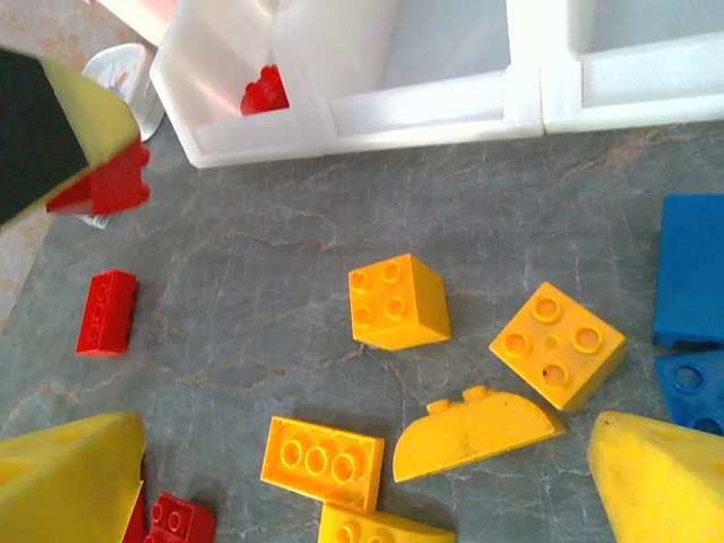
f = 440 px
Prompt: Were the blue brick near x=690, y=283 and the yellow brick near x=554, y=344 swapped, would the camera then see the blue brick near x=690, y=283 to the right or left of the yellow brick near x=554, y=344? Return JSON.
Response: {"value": "left"}

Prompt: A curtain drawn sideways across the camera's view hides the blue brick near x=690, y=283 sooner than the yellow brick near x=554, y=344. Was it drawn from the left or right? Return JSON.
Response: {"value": "right"}

